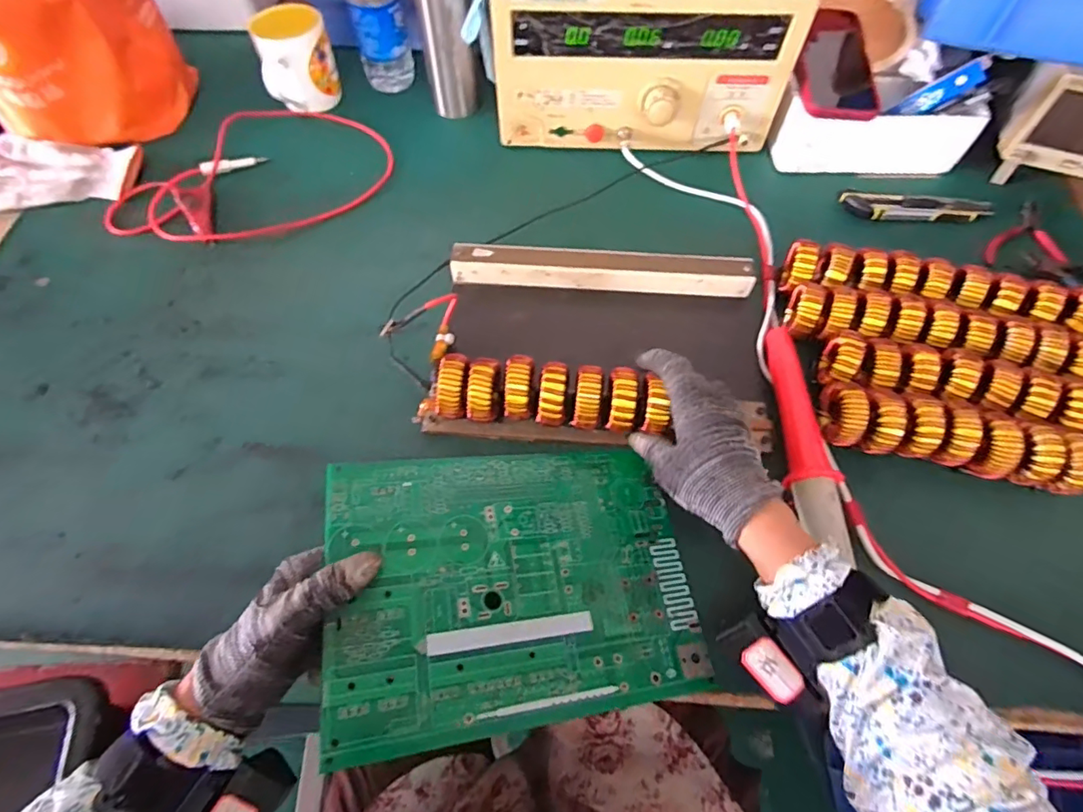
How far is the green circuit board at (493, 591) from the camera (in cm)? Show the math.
Edges: (321, 662), (711, 662)
Actual span ≈ 27.3 cm
Span in the image = 711 − 321 = 390 px
Focal length ≈ 520 px
Distance = focal length × actual span / span in the image = 520 × 27.3 / 390 = 36.4 cm
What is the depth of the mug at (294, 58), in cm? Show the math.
Edges: (280, 4), (312, 112)
Actual span ≈ 14.0 cm
Span in the image = √((312 − 280)² + (112 − 4)²) = 113 px
Distance = focal length × actual span / span in the image = 520 × 14.0 / 113 = 64.4 cm
